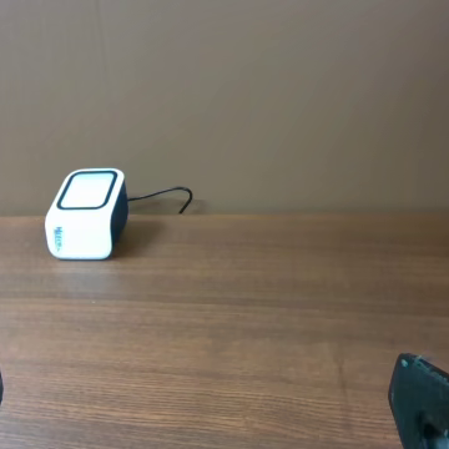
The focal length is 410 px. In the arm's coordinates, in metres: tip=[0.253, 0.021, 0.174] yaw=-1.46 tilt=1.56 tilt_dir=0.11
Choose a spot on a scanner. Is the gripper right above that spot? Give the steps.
Scanner: pixel (89, 216)
Spot straight below the gripper: below the image
Gap right in the image ≈ -0.148 m
Gap up in the image ≈ 0.397 m
Image right, in the arm's axes = (cos(yaw), sin(yaw)) = (cos(-1.46), sin(-1.46)) = (0.111, -0.994)
Image up, in the arm's axes = (-sin(yaw), cos(yaw)) = (0.994, 0.111)
Move = gap right × image right + gap up × image up = -0.148 × (0.111, -0.994) + 0.397 × (0.994, 0.111) = (0.378, 0.191) m
New position = tip + move = (0.253, 0.021) + (0.378, 0.191) = (0.631, 0.212) m
Distance to move = √(0.378² + 0.191²) = 0.424 m
Lined up (within 0.02 m)? 0.424 ≥ 0.02, so no
